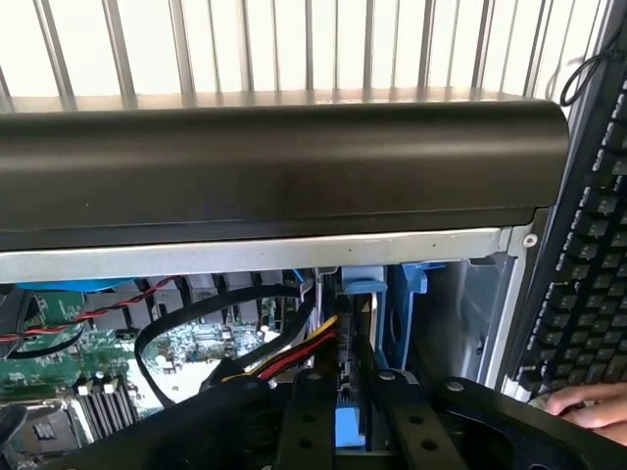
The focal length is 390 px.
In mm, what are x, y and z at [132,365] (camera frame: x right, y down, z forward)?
(-155, 109, 329)

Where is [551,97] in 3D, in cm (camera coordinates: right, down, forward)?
(17.6, -10.5, 28.2)

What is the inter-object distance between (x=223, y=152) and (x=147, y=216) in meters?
0.03

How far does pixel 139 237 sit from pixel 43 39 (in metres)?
0.21

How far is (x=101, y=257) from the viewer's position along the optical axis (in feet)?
0.39

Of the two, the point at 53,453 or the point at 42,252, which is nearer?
the point at 42,252

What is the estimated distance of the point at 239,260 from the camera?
12.5cm

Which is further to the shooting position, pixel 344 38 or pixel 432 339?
pixel 344 38

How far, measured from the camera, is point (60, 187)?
0.11m

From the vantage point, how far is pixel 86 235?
117 mm

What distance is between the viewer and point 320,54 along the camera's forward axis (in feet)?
0.85

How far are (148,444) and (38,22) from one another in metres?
0.28

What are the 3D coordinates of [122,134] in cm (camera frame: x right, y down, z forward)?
(-5.4, -3.0, 10.9)

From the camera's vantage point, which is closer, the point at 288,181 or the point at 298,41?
the point at 288,181

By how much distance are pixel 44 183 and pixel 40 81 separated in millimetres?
196

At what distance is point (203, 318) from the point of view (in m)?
0.32

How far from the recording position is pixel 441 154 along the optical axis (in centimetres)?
11.6

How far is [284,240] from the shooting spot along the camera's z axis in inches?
4.85

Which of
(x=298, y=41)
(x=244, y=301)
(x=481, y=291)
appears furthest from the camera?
(x=298, y=41)

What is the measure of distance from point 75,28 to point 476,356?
29.9cm

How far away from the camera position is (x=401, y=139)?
4.53 inches

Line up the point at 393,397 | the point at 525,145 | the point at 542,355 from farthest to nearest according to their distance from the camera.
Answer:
the point at 542,355, the point at 525,145, the point at 393,397

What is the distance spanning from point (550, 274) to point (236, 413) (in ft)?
1.07
